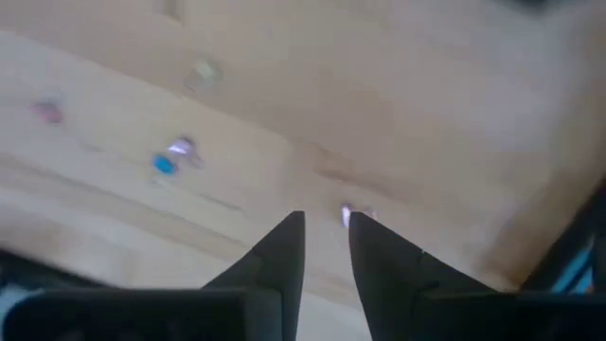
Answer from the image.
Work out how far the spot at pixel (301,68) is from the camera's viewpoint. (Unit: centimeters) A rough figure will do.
20 cm
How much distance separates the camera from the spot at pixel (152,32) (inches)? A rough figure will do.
8 in
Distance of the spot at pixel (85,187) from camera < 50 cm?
Yes
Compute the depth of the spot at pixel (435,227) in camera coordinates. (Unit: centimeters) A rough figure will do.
22 cm
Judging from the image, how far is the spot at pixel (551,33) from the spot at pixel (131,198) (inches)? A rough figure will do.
12 in
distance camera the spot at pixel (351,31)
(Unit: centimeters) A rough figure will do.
19 cm
